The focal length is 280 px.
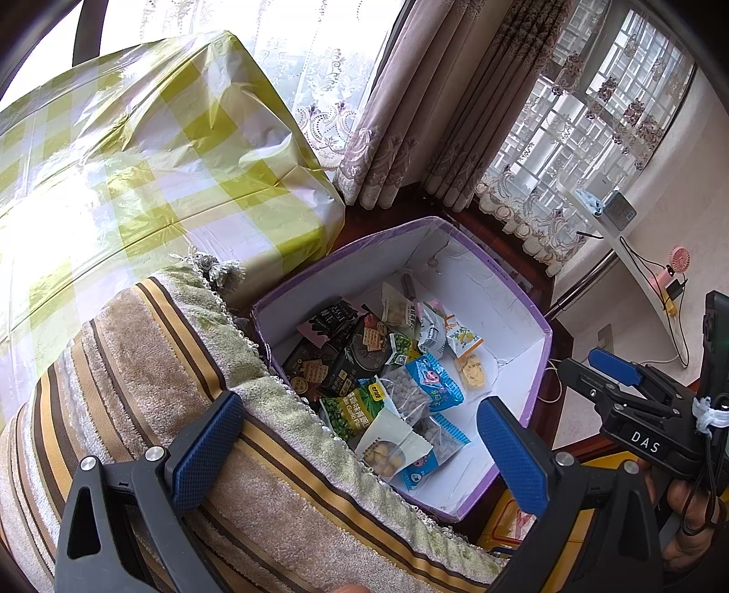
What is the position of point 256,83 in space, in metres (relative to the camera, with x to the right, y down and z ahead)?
(-0.124, -0.276, 0.234)

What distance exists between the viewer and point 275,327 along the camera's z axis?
27.2 cm

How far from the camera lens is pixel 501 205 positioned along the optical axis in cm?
143.8

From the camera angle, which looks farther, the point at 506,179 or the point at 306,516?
the point at 506,179

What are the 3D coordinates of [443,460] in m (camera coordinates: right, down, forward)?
(0.093, 0.161, 0.272)

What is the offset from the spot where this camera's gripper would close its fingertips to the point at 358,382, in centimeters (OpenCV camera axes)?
(-0.1, 3.9, 17.2)

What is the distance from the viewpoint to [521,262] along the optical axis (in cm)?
156.3

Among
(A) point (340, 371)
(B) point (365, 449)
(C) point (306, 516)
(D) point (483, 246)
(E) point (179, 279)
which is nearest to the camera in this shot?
(C) point (306, 516)

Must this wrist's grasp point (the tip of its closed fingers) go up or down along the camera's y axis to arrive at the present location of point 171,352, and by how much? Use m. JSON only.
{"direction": "up", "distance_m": 0.019}

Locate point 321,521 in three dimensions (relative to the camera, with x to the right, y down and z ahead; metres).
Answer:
(-0.014, 0.075, 0.081)

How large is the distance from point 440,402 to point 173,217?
323 millimetres

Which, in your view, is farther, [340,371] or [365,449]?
[340,371]

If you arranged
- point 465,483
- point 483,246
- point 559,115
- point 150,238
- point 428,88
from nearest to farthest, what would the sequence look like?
1. point 150,238
2. point 465,483
3. point 428,88
4. point 559,115
5. point 483,246

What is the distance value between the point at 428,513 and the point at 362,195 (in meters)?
1.194

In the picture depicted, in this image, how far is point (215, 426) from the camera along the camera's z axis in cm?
8.0

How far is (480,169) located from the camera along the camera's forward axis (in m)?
1.287

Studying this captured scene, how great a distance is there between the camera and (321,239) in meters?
0.247

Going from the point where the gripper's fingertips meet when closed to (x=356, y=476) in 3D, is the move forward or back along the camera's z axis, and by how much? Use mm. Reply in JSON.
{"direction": "back", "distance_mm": 25}

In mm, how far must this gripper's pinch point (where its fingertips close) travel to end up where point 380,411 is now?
143

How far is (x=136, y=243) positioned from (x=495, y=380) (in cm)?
47.7

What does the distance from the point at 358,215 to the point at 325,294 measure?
110.5 centimetres

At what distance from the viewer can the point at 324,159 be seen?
1.142 meters

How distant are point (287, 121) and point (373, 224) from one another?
106.5 centimetres

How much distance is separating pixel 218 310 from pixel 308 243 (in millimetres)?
114

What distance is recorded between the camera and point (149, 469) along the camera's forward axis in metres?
0.054

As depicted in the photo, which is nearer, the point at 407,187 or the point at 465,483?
the point at 465,483

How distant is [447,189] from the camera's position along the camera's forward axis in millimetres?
1457
